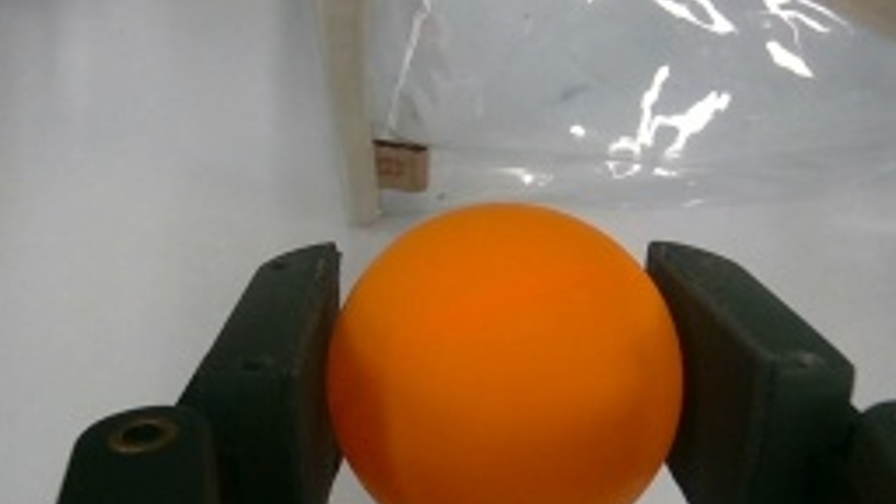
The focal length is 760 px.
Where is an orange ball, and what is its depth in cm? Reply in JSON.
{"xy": [505, 365], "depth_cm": 8.6}
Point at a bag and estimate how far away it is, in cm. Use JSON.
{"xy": [638, 50], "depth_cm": 28.9}
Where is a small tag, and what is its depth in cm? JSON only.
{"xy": [400, 159], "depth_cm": 24.3}
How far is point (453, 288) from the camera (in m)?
0.090
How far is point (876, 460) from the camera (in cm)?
6.9
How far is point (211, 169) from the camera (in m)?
0.304
